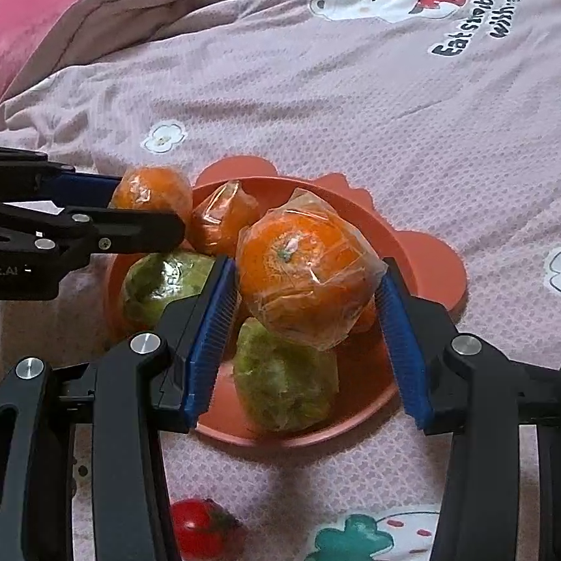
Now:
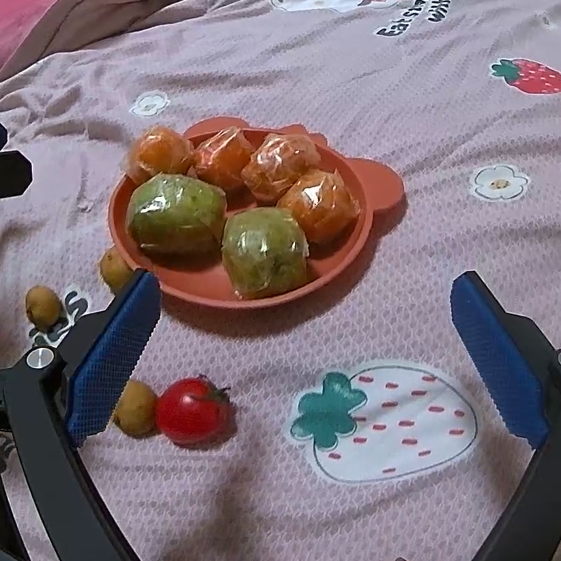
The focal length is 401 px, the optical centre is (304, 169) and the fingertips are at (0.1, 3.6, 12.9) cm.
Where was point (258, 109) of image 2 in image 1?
[290, 149]
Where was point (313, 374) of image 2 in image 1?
[335, 513]
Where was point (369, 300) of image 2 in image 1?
[410, 433]
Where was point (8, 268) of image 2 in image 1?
[2, 332]
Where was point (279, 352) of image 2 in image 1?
[298, 484]
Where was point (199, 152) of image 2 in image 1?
[199, 211]
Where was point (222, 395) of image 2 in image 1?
[229, 521]
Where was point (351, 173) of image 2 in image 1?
[400, 251]
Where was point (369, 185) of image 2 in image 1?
[421, 270]
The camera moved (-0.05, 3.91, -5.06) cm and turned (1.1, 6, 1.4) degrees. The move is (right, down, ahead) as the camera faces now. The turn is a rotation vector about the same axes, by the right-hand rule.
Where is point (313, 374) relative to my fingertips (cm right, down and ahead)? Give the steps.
Same point in image 1: (335, 513)
Lens distortion: too large to triangulate
Depth by eye ≈ 15.4 cm
Right of the camera ≈ 0.4 cm
Down from the camera ≈ 8.7 cm
From the fingertips = (right, down, depth) - fingertips = (0.4, 8.7, 15.4) - (0.1, 3.6, 12.9) = (0.3, 5.1, 2.5) cm
Would closing now pinch that exact spot? no
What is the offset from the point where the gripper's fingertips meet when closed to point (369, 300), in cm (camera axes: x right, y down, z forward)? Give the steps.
Same point in image 1: (410, 433)
Lens distortion: too large to triangulate
Depth by eye ≈ 17.4 cm
Right of the camera ≈ 2.9 cm
Down from the camera ≈ 6.0 cm
From the fingertips = (right, down, depth) - fingertips = (2.9, 6.0, 17.4) - (0.1, 3.6, 12.9) = (2.8, 2.4, 4.5) cm
Would closing now pinch that exact spot? no
